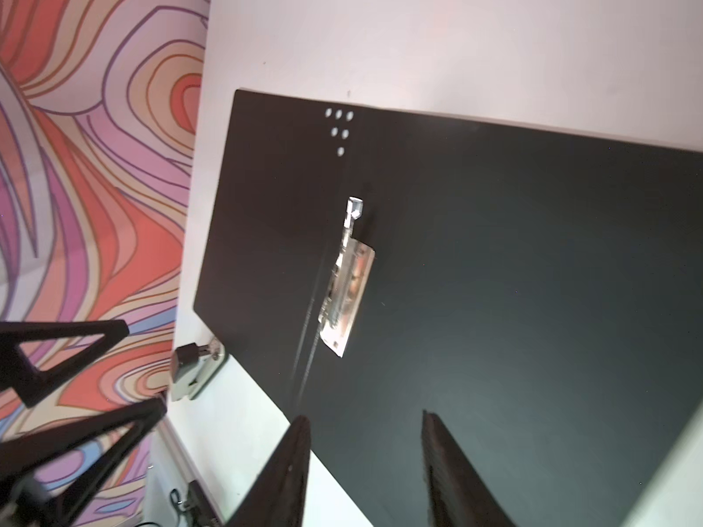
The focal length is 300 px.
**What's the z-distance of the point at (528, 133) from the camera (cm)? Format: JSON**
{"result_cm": 17.5}

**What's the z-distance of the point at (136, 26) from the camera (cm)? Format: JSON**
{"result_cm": 45.3}

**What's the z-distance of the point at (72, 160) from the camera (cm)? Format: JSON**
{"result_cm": 44.8}

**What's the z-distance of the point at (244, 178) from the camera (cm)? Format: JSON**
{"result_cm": 38.5}

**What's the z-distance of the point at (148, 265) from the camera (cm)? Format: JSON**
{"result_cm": 55.5}

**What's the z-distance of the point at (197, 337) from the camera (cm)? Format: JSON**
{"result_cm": 48.9}

